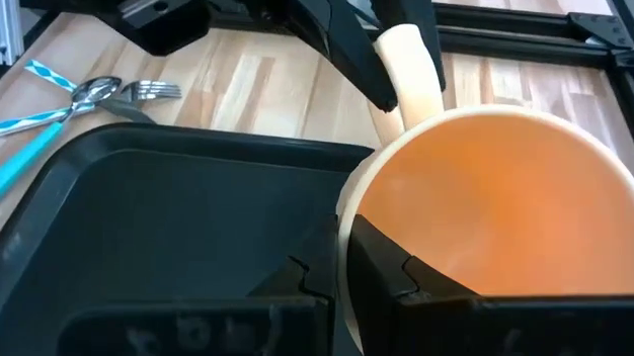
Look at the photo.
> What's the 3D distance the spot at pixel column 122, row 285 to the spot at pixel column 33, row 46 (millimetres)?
It's about 360 millimetres.
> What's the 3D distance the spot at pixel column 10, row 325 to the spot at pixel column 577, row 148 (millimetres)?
It's about 381 millimetres.
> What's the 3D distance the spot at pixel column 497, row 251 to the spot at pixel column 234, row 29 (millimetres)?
It's about 420 millimetres.
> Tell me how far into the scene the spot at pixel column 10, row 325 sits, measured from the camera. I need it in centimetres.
Approximately 26 centimetres.
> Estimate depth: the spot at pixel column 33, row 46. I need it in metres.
About 0.42 metres.
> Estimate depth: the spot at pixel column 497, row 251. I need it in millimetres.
138 millimetres from the camera.
